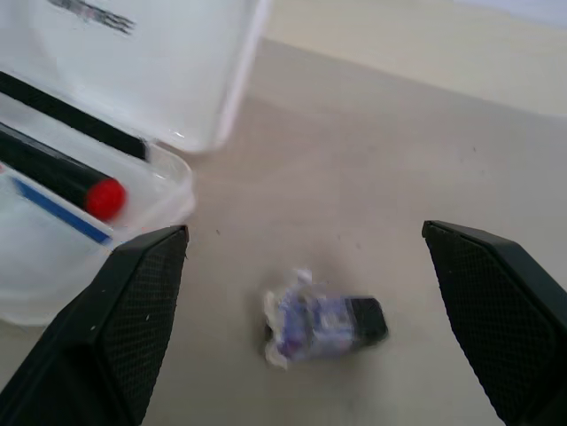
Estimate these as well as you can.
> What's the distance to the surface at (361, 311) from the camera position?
Roughly 133 mm
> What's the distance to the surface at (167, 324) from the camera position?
Roughly 84 mm
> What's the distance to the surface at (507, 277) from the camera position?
Roughly 66 mm
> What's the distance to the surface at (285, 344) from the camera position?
Roughly 121 mm
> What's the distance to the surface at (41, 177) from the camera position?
Roughly 145 mm
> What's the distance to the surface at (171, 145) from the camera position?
Roughly 171 mm
